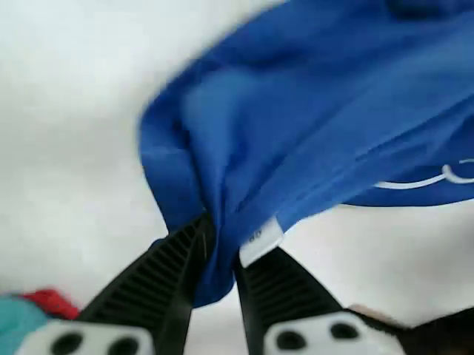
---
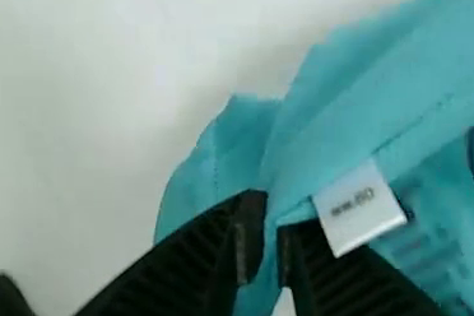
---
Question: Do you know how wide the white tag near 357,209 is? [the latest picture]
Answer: around 1.5 centimeters

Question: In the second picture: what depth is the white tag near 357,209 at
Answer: around 11.2 centimeters

